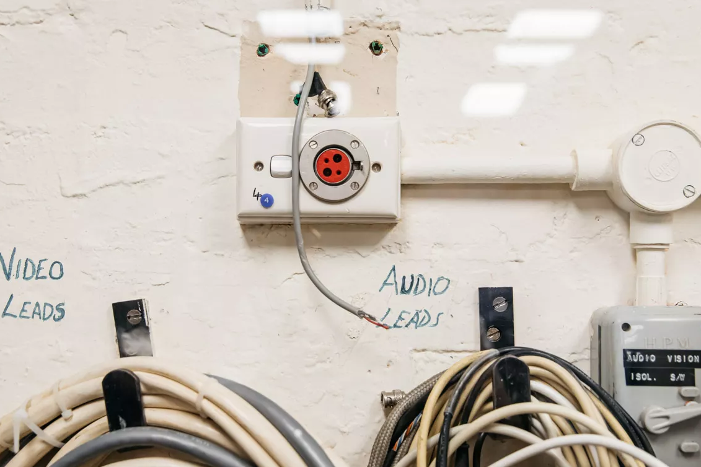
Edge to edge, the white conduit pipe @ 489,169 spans 2.0 cm.
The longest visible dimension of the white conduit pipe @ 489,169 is 12.7 cm.
